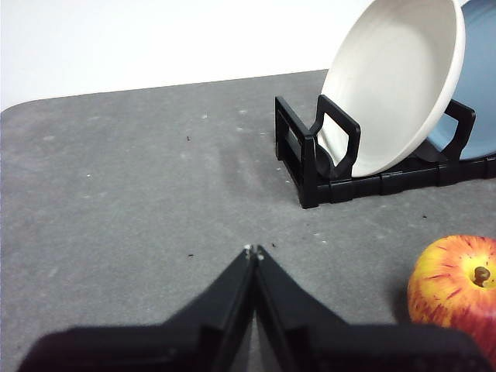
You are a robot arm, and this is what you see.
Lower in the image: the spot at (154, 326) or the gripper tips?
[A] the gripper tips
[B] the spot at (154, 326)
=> [B]
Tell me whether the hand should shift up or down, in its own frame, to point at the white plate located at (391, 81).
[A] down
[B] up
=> [B]
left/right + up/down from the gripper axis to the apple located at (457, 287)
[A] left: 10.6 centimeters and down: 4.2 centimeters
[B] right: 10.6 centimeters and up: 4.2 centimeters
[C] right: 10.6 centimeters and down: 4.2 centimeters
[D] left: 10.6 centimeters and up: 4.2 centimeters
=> [C]
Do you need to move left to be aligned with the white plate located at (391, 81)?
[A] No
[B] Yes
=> [A]
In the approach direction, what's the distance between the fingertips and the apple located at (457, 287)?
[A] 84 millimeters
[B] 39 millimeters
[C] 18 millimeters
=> [B]
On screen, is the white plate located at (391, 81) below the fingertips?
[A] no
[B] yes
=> [A]
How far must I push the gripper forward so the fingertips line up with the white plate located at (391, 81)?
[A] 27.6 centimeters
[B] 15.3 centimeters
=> [A]
